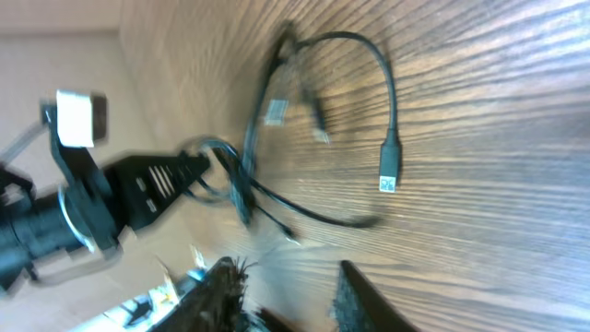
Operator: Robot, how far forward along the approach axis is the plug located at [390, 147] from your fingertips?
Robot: 0.141 meters.
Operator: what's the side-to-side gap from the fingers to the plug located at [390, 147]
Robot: Right 0.073 meters.
